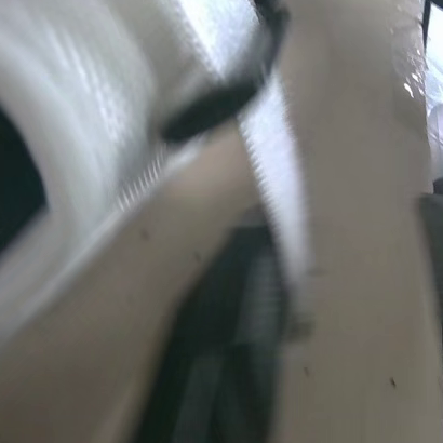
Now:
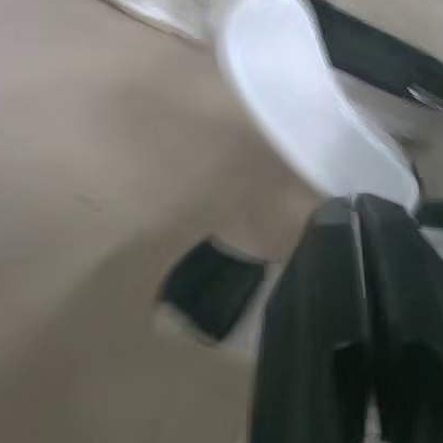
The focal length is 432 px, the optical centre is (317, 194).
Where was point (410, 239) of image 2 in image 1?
on the gripper
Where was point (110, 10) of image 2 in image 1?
out of view
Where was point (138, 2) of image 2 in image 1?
out of view
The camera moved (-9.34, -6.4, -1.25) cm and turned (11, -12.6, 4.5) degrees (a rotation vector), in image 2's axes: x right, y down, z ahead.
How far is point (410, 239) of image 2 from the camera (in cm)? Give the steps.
Same point in image 1: it moves with the camera, so can't triangulate
Depth by eye ~ 7.2 cm
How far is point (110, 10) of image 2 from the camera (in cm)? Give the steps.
Same point in image 1: out of view, so can't triangulate
Depth by eye ~ 24.4 cm
